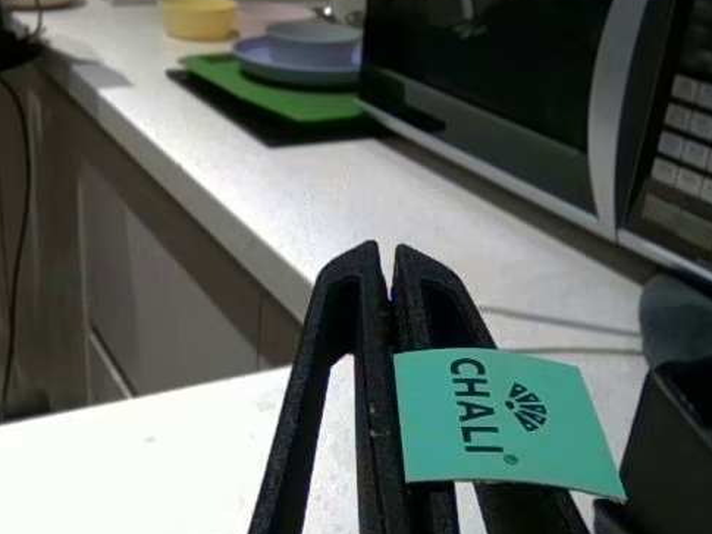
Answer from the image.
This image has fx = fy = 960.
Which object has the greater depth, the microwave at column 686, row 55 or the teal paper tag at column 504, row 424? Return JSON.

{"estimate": "microwave"}

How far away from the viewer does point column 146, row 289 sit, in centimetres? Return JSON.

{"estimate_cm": 108.3}

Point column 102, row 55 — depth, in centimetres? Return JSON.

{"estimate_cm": 120.8}

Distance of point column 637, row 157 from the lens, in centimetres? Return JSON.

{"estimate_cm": 68.1}

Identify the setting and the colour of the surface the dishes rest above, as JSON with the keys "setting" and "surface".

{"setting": "kitchen", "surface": "white countertop"}

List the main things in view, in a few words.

Microwave, printed paper tag, bowls, plate, green board, countertop, cabinets, black gripper

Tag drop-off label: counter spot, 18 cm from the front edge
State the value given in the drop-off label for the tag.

The label gives a value of 18 cm.

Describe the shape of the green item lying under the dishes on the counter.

It is a flat, thin slab with straight edges.

